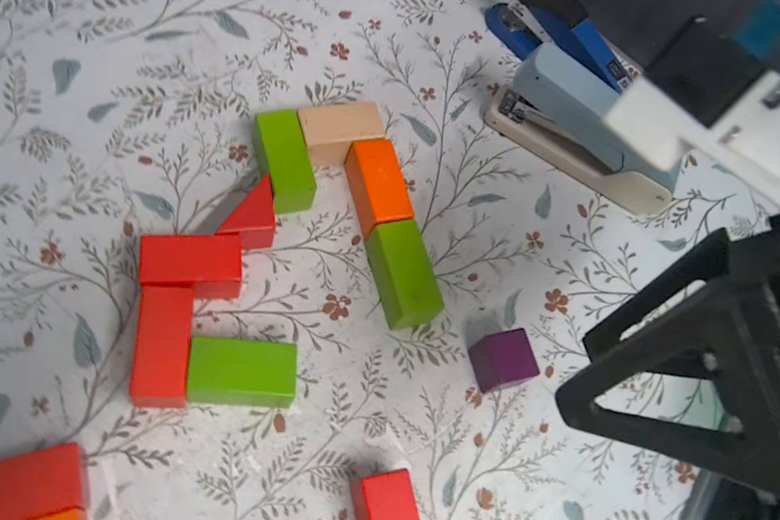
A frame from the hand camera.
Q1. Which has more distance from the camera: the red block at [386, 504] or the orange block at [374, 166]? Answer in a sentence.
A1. The farther one is the orange block.

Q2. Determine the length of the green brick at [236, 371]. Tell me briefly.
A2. About 2.4 inches.

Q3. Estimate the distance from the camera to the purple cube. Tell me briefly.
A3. Maybe 14.2 inches.

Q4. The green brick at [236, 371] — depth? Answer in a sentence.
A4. I'd estimate 12.7 inches.

